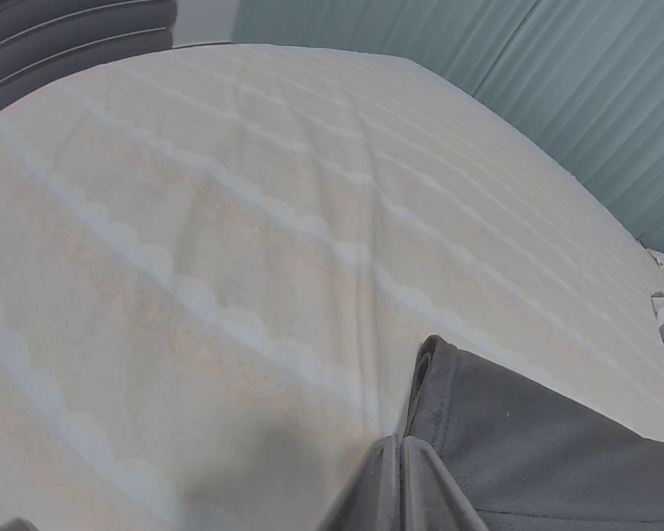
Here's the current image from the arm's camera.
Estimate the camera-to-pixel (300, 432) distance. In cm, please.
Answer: 10.3cm
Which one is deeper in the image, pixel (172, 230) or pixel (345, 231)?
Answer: pixel (345, 231)
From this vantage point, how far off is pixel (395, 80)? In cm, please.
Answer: 58.9cm
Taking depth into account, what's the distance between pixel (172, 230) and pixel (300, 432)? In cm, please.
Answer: 12.4cm
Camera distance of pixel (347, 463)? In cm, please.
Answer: 9.8cm
